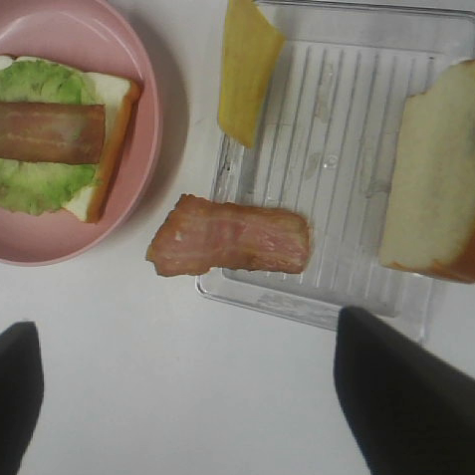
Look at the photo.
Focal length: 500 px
how far left-right is the plate at (61, 26) relative to the hand
Tell me briefly.
Approximately 84 mm to the left.
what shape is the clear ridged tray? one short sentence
The clear ridged tray is rectangular with rounded corners.
how much further forward from the fingertips to the plate at (61, 26)
Tell me briefly.
312 mm from the fingertips.
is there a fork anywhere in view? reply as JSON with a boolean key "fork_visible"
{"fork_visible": false}
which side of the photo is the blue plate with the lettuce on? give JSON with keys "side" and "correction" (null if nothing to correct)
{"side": "left", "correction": "the plate is pink, not blue"}
